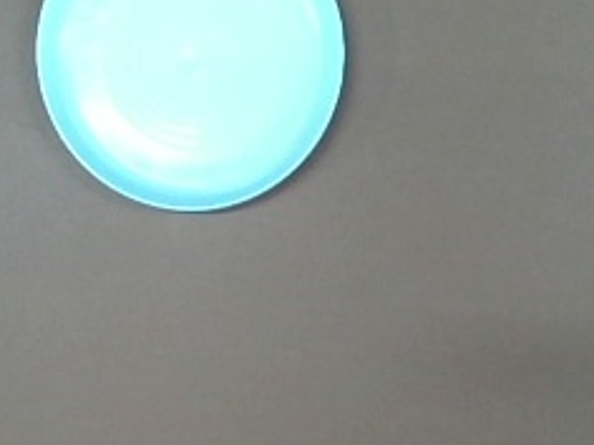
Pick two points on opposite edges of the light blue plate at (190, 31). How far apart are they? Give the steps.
Real size ≈ 18.5 cm
Opposite edges: (36, 52), (343, 52)
Apparent size = 343 - 36 = 307 px
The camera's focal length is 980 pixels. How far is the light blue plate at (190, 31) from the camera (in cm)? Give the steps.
Depth = focal length * real size / apparent size = 980 * 18.5 / 307 = 59.1 cm
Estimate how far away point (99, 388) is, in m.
0.630
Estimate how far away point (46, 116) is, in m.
0.606
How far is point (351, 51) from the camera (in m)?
0.600
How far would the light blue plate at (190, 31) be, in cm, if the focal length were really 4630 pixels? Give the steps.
Depth = focal length * real size / apparent size = 4630 * 18.5 / 307 = 279.0 cm
